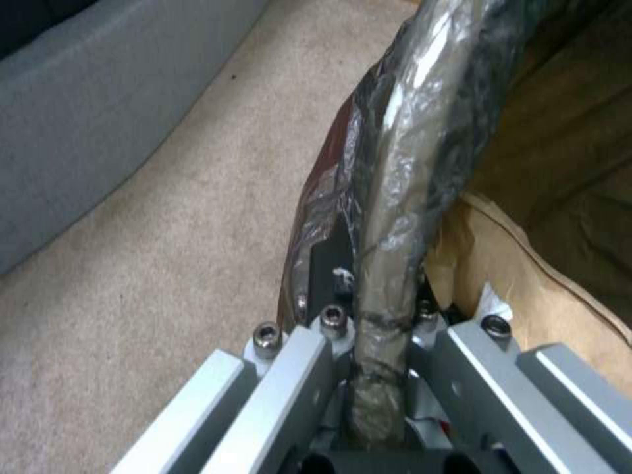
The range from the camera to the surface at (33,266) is 16.3 inches.
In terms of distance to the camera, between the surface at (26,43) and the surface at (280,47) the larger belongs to the surface at (280,47).
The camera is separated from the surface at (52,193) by 16.0 inches.
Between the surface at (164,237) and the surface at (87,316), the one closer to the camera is the surface at (87,316).
